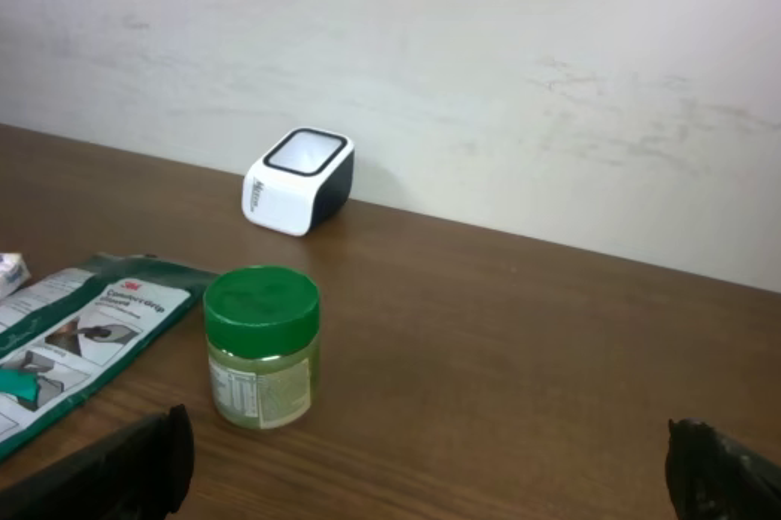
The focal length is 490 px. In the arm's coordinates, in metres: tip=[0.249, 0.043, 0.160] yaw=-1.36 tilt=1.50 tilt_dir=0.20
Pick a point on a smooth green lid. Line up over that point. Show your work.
Smooth green lid: pixel (263, 298)
Where the gripper would land: below the picture
Gap right in the picture ~ -0.081 m
Gap up in the picture ~ 0.171 m
Picture right, in the arm's axes = (cos(yaw), sin(yaw)) = (cos(-1.36), sin(-1.36)) = (0.209, -0.978)
Picture up, in the arm's axes = (-sin(yaw), cos(yaw)) = (0.978, 0.209)
Move = gap right * picture right + gap up * picture up = -0.081 * (0.209, -0.978) + 0.171 * (0.978, 0.209) = (0.150, 0.115) m
New position = tip + move = (0.249, 0.043) + (0.150, 0.115) = (0.399, 0.158) m
Length of the move = sqrt(0.150**2 + 0.115**2) = 0.189 m
Lined up already (within 0.02 m)? 0.189 >= 0.02, so no
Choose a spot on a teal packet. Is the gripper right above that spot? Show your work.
Teal packet: pixel (40, 347)
Where the gripper would land: below the picture
Gap right in the picture ~ -0.232 m
Gap up in the picture ~ 0.183 m
Picture right, in the arm's axes = (cos(yaw), sin(yaw)) = (cos(-1.36), sin(-1.36)) = (0.209, -0.978)
Picture up, in the arm's axes = (-sin(yaw), cos(yaw)) = (0.978, 0.209)
Move = gap right * picture right + gap up * picture up = -0.232 * (0.209, -0.978) + 0.183 * (0.978, 0.209) = (0.130, 0.265) m
New position = tip + move = (0.249, 0.043) + (0.130, 0.265) = (0.379, 0.308) m
Length of the move = sqrt(0.130**2 + 0.265**2) = 0.295 m
Lined up (within 0.02 m)? 0.295 >= 0.02, so no
